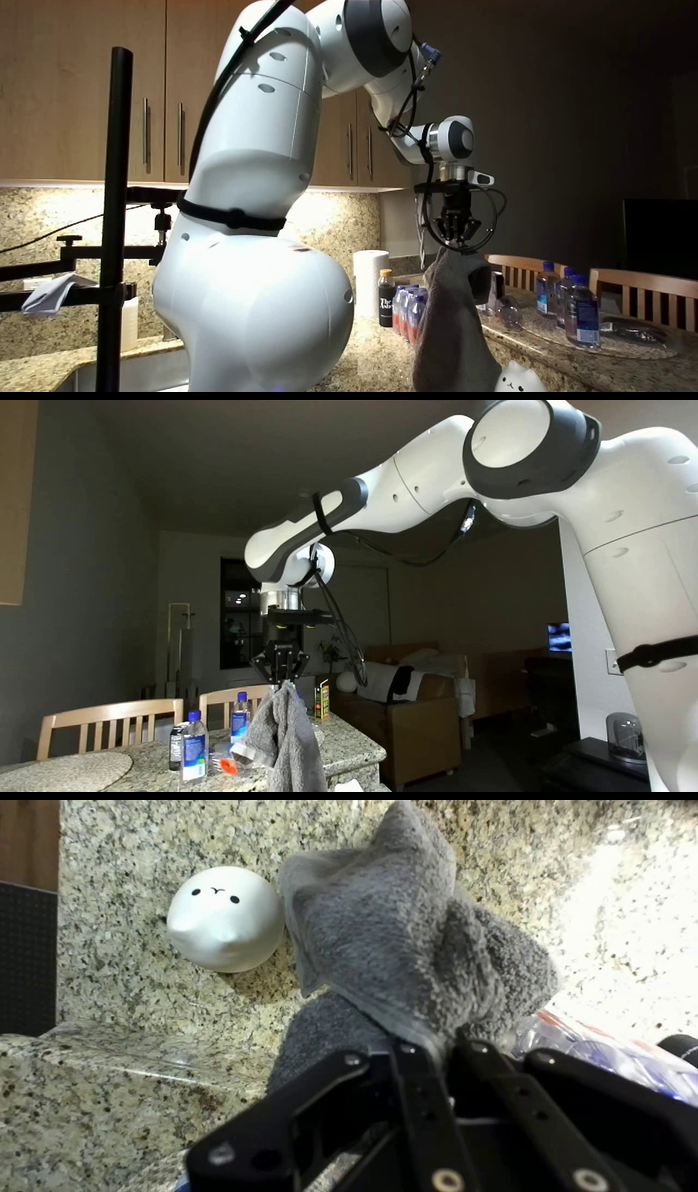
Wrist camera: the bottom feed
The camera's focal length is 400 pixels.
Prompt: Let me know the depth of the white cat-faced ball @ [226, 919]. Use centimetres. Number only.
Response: 37.2

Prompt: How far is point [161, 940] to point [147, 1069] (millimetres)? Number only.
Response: 169

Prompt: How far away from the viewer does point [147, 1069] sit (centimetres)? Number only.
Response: 44.7

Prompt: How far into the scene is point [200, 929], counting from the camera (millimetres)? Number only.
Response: 365

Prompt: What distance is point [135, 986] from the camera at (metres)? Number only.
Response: 0.529

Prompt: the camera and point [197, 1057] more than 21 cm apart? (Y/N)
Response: Y

